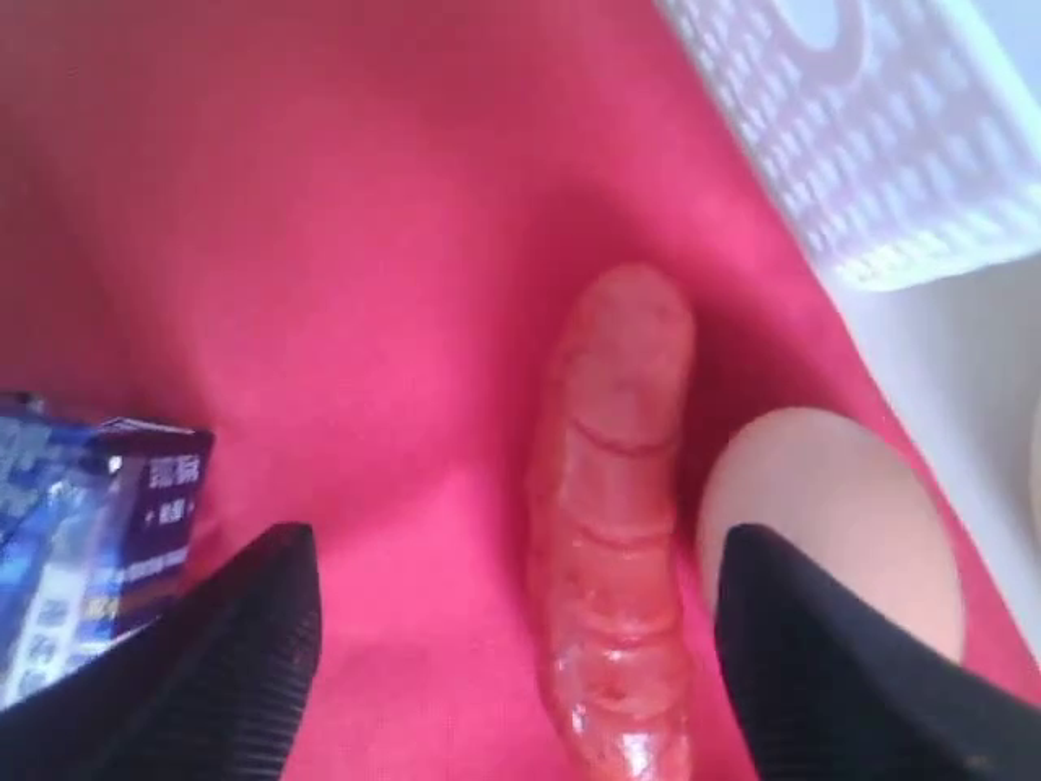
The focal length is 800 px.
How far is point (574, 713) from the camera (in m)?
0.140
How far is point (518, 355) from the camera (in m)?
0.162
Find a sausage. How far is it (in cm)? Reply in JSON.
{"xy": [617, 521], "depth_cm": 14.2}
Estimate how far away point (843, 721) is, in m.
0.075
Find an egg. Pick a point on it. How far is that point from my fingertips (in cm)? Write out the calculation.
Where the fingertips would meet: pixel (527, 583), depth ≈ 12.0 cm
Egg: pixel (830, 521), depth ≈ 12.8 cm
Forward = object depth − fingertip depth = 12.8 − 12.0 = 0.8 cm
Right of the fingertips ≈ 4.8 cm
Down from the fingertips ≈ -0.8 cm
Total distance = √(forward² + right² + down²) = √(0.8² + 4.8² + (-0.8)²) = 4.9 cm
